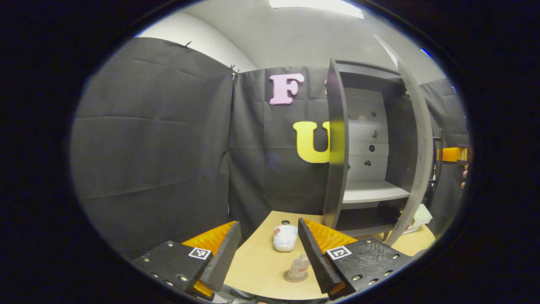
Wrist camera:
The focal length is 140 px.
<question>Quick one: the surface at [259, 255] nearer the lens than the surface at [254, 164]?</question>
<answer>yep</answer>
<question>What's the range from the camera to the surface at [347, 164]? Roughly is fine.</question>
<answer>421 millimetres</answer>
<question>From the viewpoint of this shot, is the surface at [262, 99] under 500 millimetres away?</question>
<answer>nope</answer>
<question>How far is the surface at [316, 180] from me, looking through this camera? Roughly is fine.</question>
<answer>893 millimetres</answer>
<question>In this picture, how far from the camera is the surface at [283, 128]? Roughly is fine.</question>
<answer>967 millimetres</answer>
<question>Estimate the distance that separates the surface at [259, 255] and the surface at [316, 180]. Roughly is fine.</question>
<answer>664 millimetres</answer>
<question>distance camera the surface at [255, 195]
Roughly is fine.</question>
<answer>1005 millimetres</answer>
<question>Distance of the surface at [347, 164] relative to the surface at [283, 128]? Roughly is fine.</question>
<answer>625 millimetres</answer>
